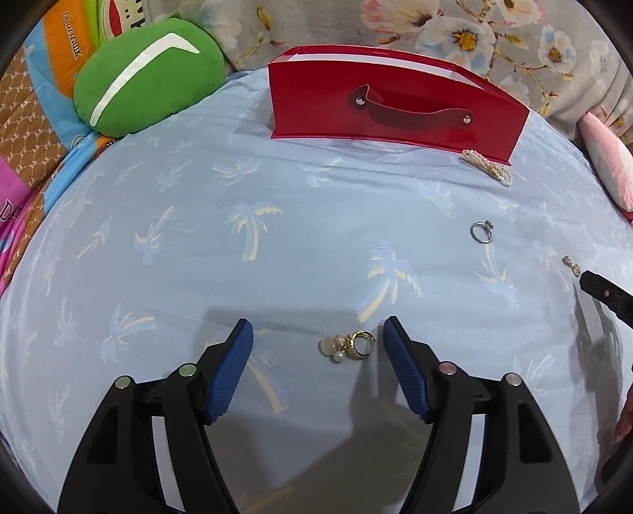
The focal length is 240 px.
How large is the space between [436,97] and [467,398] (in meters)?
0.272

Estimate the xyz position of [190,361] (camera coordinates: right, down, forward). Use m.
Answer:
(-0.068, 0.057, 0.111)

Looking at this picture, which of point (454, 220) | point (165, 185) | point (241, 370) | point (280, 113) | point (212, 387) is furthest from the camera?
point (280, 113)

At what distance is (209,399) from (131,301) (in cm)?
11.7

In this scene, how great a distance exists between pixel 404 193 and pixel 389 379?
14.6cm

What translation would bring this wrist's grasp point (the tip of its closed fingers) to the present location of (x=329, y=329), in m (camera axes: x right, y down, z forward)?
(0.007, 0.004, -0.007)

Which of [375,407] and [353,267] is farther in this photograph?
[353,267]

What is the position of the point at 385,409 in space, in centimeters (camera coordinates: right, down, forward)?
(3.3, 7.3, 9.7)

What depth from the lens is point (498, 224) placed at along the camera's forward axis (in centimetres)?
16.9

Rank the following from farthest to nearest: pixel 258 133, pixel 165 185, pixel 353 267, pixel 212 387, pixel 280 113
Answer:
pixel 258 133 > pixel 280 113 > pixel 165 185 > pixel 353 267 > pixel 212 387

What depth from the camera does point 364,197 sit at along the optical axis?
0.607 feet

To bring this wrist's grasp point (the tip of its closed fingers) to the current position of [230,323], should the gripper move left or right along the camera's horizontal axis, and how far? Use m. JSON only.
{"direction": "left", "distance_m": 0.048}

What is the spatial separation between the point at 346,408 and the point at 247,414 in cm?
4.8

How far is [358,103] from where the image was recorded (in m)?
0.219

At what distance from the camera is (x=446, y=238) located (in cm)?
16.1

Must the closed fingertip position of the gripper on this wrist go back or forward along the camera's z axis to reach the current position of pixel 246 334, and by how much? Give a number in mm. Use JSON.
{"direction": "back", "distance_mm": 24}

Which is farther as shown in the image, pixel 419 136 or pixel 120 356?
pixel 419 136

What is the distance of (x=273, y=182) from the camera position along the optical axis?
0.199 metres

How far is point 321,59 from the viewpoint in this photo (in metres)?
0.346

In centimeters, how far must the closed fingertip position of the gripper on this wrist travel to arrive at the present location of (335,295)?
1.7

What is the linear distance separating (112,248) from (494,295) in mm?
304

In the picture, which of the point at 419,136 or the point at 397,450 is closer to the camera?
the point at 397,450

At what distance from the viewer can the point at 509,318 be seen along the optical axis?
4.72 inches

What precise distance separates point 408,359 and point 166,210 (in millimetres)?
213

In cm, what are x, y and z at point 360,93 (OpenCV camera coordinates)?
(4.5, -16.9, 20.9)

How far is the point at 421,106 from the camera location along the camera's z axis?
0.211 m

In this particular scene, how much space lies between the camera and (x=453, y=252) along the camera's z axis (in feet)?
0.501
